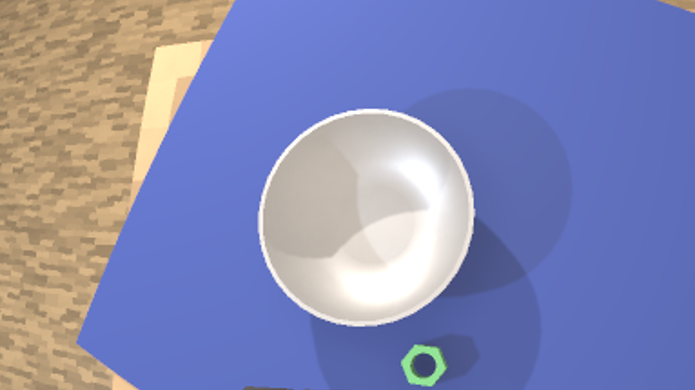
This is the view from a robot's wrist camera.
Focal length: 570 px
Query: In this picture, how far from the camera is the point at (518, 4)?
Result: Maybe 16.0 in.
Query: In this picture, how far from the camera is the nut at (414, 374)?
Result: Maybe 13.9 in.
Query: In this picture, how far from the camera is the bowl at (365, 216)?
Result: Maybe 15.6 in.
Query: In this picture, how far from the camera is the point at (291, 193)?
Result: Maybe 15.6 in.
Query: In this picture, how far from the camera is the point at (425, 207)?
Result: Maybe 15.2 in.
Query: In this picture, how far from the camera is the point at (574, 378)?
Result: Maybe 13.2 in.
